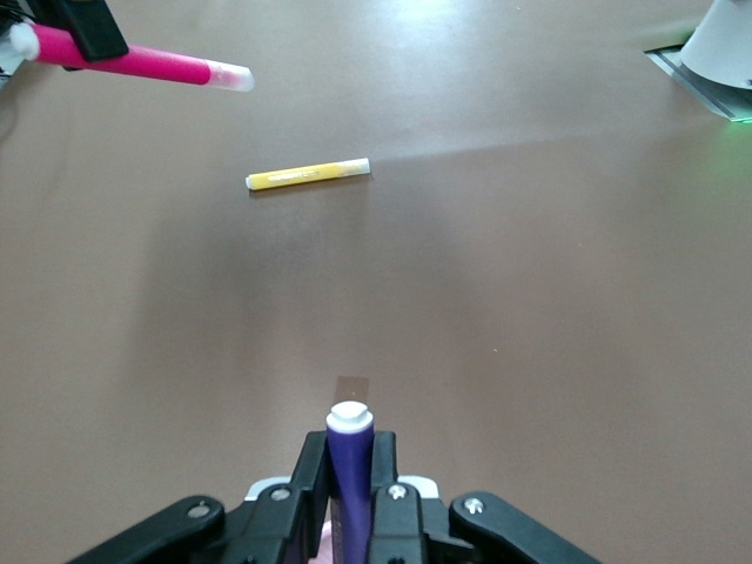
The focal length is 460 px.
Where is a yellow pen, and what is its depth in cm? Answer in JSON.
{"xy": [309, 175], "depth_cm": 49.3}
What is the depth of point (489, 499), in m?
0.11
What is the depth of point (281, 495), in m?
0.12
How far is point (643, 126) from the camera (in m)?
0.53
